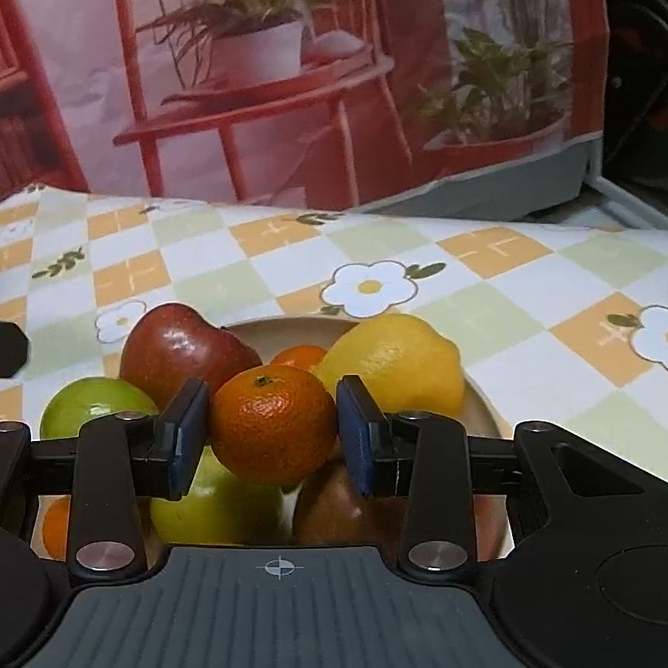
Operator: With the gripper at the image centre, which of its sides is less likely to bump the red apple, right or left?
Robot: right
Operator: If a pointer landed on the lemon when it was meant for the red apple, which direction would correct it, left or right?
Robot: left
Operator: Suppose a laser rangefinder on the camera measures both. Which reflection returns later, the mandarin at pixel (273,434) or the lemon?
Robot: the lemon
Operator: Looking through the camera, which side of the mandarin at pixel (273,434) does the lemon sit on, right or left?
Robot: right
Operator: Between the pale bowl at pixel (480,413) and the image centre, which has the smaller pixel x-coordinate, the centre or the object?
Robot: the centre
